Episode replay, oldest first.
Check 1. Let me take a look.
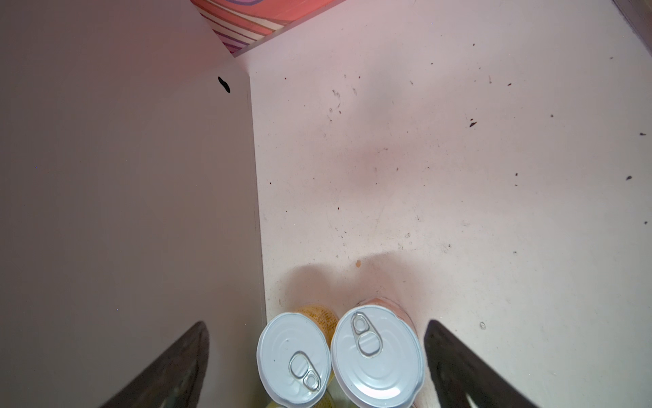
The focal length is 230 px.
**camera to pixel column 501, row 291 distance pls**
approximately 8.6 inches

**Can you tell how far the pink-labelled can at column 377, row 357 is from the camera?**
approximately 7.5 inches

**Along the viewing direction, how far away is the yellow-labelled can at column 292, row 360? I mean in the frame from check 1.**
approximately 8.3 inches

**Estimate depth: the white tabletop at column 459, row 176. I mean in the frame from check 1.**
approximately 10.0 inches

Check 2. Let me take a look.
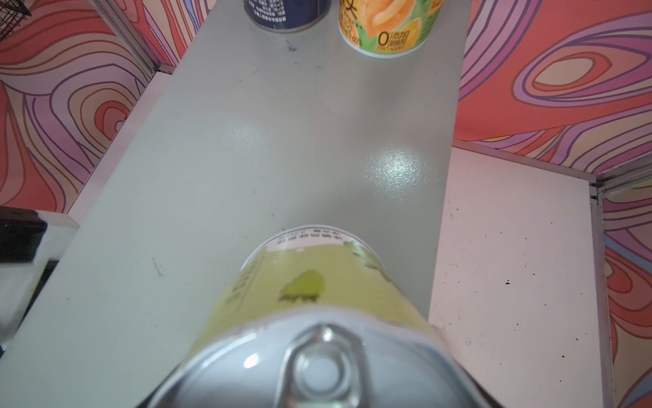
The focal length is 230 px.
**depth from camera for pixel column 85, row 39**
approximately 20.9 inches

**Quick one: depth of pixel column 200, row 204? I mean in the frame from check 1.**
approximately 9.0 inches

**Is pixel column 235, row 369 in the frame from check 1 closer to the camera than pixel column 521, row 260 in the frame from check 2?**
yes

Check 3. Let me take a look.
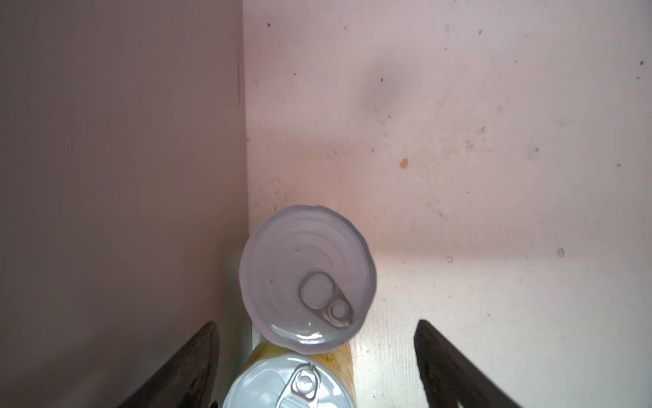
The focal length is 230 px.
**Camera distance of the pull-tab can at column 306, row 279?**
approximately 4.9 inches

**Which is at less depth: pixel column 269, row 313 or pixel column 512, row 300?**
pixel column 269, row 313

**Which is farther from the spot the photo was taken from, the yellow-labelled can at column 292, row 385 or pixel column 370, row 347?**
pixel column 370, row 347

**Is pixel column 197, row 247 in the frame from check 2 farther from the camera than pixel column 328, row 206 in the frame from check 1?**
no

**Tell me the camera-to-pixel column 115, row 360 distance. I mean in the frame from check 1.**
approximately 5.4 inches

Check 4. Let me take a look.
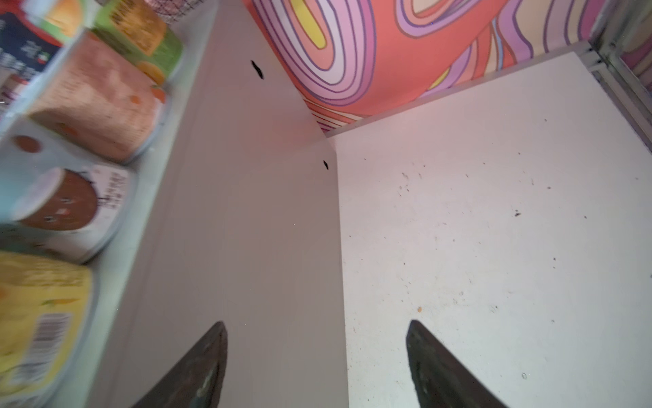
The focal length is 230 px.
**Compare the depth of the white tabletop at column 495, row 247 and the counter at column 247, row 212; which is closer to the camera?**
the counter

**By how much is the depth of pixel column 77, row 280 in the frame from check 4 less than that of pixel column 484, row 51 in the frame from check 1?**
5.5 inches

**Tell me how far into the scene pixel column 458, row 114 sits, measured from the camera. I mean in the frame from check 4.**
approximately 17.7 inches

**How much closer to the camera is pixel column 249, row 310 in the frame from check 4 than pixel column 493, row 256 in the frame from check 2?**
10.0 inches

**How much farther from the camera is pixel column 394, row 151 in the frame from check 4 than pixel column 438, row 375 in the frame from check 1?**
15.7 inches

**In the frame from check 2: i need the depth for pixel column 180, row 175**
approximately 5.9 inches

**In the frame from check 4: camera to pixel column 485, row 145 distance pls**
approximately 15.8 inches

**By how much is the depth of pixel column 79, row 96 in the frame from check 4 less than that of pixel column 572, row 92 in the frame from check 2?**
9.7 inches

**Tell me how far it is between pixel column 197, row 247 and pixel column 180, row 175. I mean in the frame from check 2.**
approximately 1.9 inches

